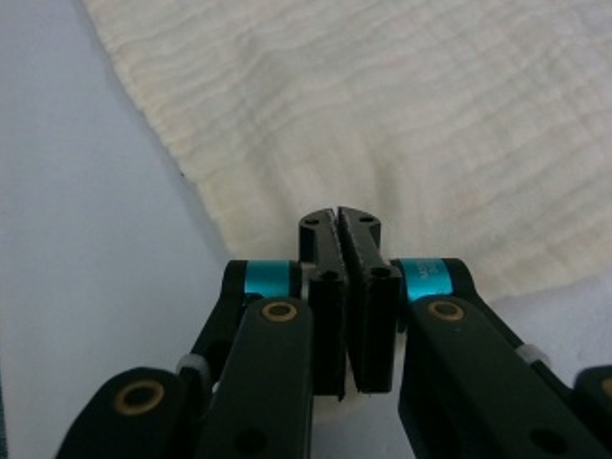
**How far away from the viewer does the spot at pixel [232, 35] sit? A rough figure will do.**
Around 15 cm

**Depth to the spot at pixel [584, 153], please. A rough figure will do.**
Around 12 cm

**what depth is the cloth seen at [463, 125] at
A rough figure will do.**
Around 13 cm

**What's the range from the camera to the spot at pixel [245, 94]? A rough figure will do.**
Around 14 cm

**Give me the range from the camera to the spot at pixel [23, 79]. A rough figure will do.**
Around 15 cm

**what is distance of the spot at pixel [33, 41] to the camera
A rough figure will do.**
Around 15 cm

**What is the distance between the spot at pixel [71, 222] and the cloth seen at [463, 125], measured point to point? A rough figure will do.**
Around 12 cm

